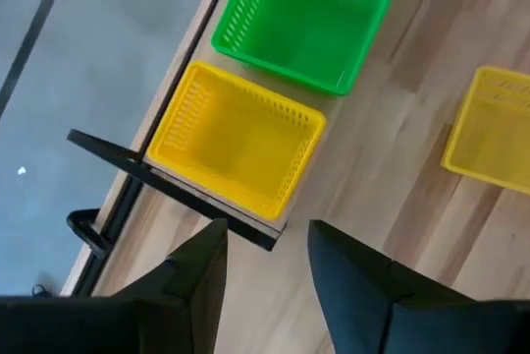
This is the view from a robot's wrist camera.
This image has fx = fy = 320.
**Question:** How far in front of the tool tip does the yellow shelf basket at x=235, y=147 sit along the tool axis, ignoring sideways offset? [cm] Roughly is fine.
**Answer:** around 30 cm

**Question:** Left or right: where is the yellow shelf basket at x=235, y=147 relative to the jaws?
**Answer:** left

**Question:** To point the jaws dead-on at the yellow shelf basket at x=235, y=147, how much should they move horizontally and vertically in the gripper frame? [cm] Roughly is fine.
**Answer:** left 2 cm, down 4 cm

